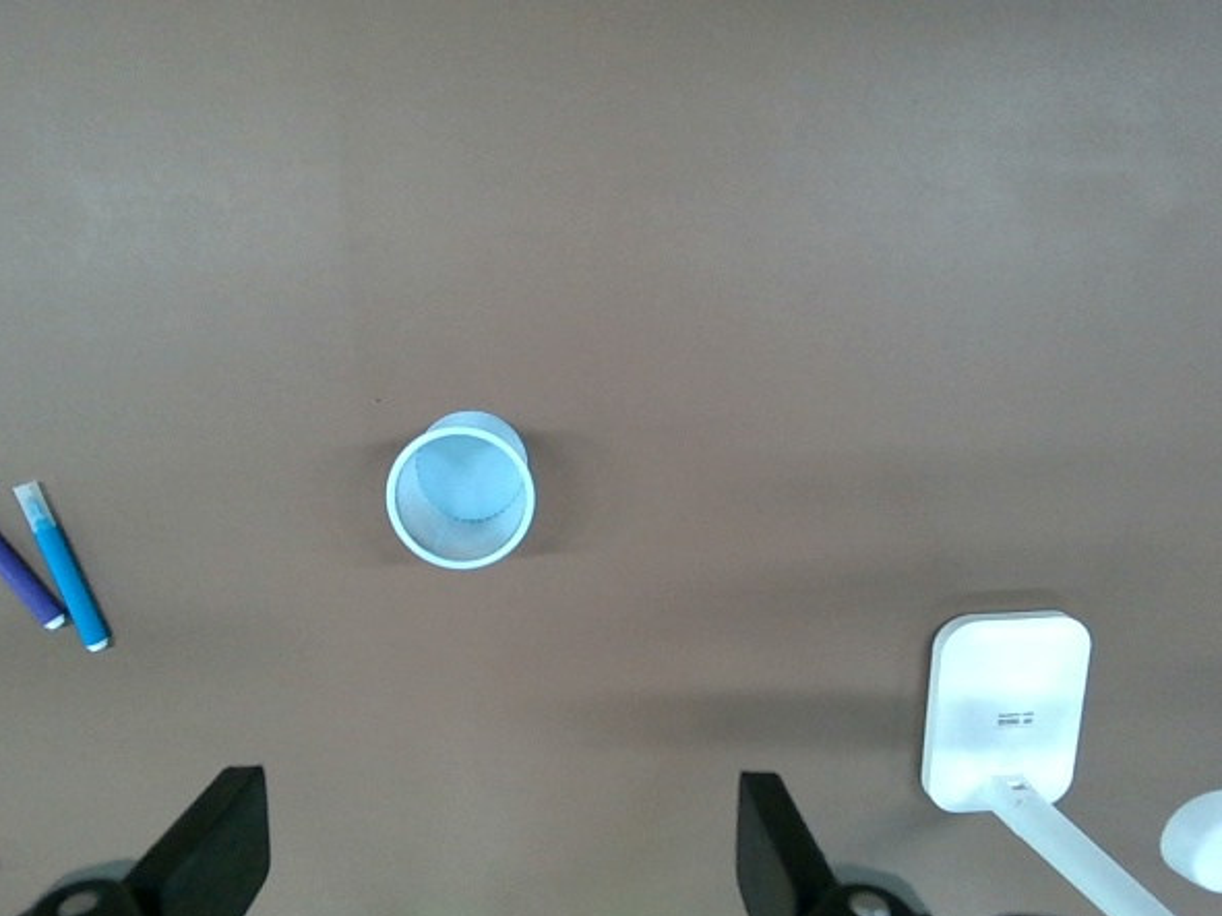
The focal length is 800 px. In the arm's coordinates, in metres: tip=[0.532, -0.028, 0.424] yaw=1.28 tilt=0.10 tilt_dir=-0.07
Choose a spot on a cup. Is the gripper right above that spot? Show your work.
Cup: pixel (462, 497)
Spot straight below the gripper: (529, 480)
Gap right in the image: about -0.050 m
Gap up in the image: about -0.029 m
Image right, in the arm's axes = (cos(yaw), sin(yaw)) = (cos(1.28), sin(1.28)) = (0.287, 0.958)
Image up, in the arm's axes = (-sin(yaw), cos(yaw)) = (-0.958, 0.287)
Move = gap right * image right + gap up * image up = -0.050 * (0.287, 0.958) + (-0.029) * (-0.958, 0.287) = (0.013, -0.056) m
New position = tip + move = (0.532, -0.028) + (0.013, -0.056) = (0.545, -0.084) m
Distance to move = sqrt(0.013^2 + (-0.056)^2) = 0.057 m
Lined up (within 0.02 m)? 0.057 >= 0.02, so no
